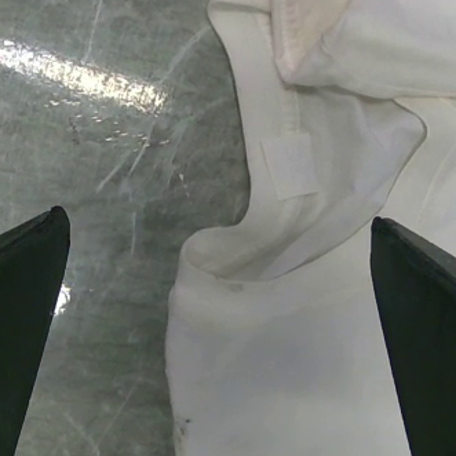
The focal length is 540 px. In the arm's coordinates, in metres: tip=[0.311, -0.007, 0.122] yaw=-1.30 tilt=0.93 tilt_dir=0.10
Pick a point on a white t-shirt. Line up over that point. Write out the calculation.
White t-shirt: pixel (398, 55)
Where the gripper would land: (175, 206)
Gap right in the image ~ 0.099 m
Gap up in the image ~ 0.071 m
Image right, in the arm's axes = (cos(yaw), sin(yaw)) = (cos(-1.30), sin(-1.30)) = (0.267, -0.964)
Image up, in the arm's axes = (-sin(yaw), cos(yaw)) = (0.964, 0.267)
Move = gap right * image right + gap up * image up = 0.099 * (0.267, -0.964) + 0.071 * (0.964, 0.267) = (0.095, -0.076) m
New position = tip + move = (0.311, -0.007) + (0.095, -0.076) = (0.406, -0.083) m
Distance to move = sqrt(0.095**2 + (-0.076)**2) = 0.122 m
Lined up already (within 0.02 m)? 0.122 >= 0.02, so no
